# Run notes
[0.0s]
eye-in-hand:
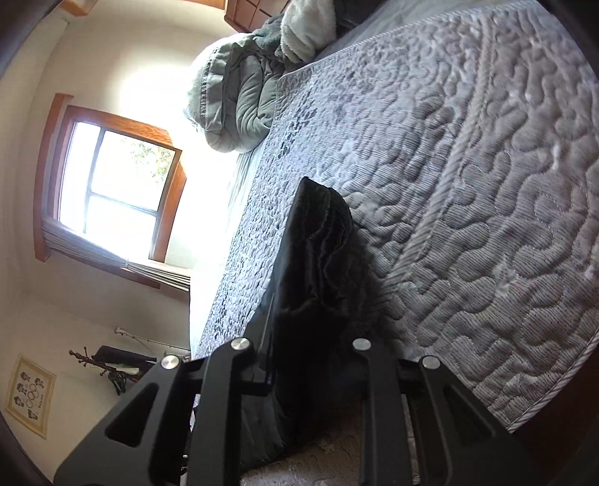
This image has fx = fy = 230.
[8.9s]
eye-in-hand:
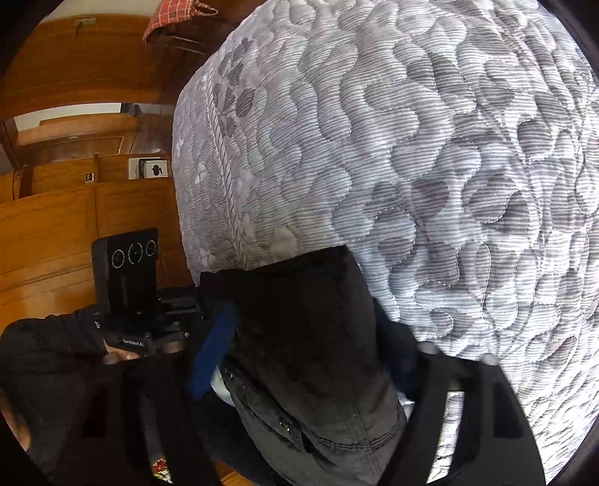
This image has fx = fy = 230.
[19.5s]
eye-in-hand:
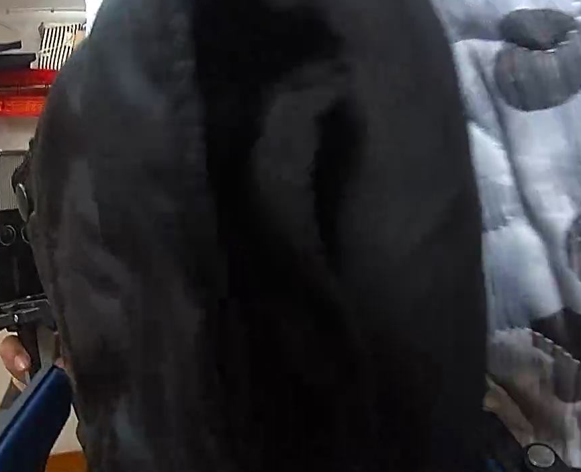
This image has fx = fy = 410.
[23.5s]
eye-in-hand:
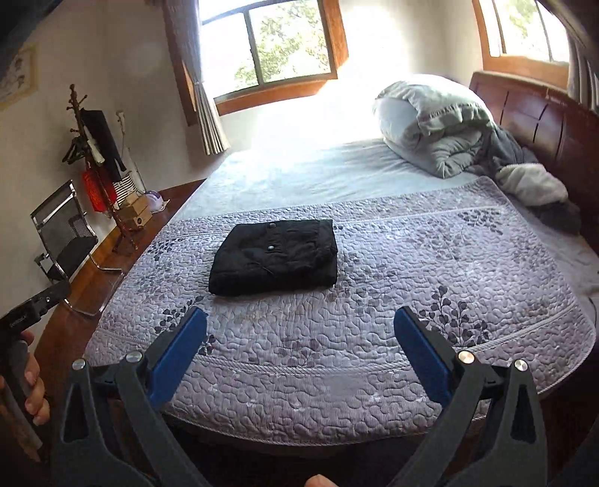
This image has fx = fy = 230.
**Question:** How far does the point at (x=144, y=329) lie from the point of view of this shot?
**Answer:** 49.0 cm.

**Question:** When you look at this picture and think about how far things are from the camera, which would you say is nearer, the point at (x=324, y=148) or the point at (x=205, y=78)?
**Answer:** The point at (x=324, y=148).

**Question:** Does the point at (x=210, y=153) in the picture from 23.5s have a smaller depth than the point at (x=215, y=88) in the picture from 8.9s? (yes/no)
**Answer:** No.

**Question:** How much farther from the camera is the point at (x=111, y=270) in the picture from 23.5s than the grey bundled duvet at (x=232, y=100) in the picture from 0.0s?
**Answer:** 82.4 cm.

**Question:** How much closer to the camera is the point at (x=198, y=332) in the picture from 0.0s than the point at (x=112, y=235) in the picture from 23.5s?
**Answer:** 88.8 cm.

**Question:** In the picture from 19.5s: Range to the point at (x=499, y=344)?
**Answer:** 9.4 cm.

